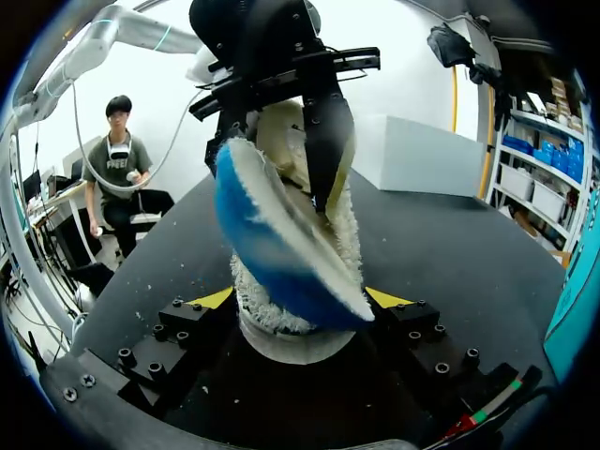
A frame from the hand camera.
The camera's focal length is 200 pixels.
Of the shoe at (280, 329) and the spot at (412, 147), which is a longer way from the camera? The spot at (412, 147).
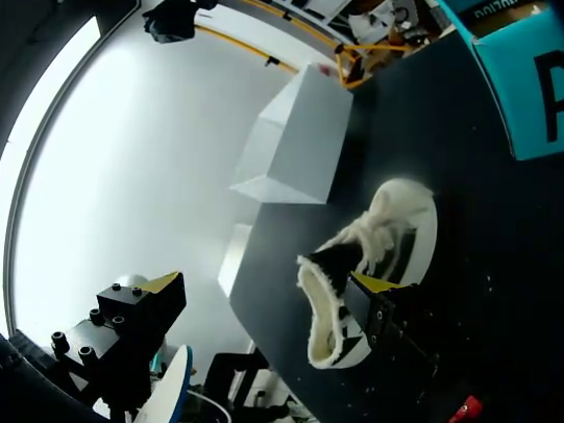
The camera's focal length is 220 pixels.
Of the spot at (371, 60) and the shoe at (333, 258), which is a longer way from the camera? The spot at (371, 60).
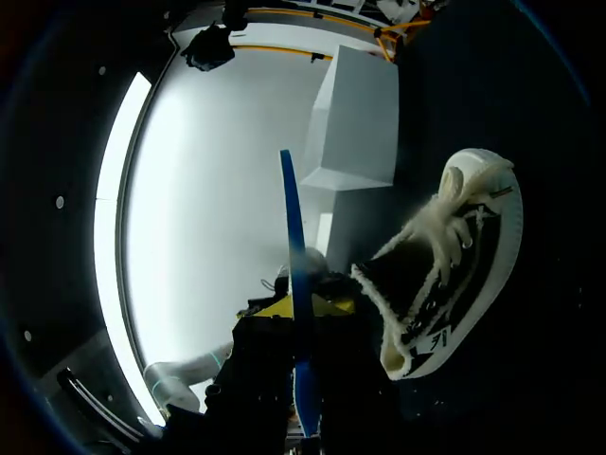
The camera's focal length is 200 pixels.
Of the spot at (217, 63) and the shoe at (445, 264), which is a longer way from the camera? The spot at (217, 63).
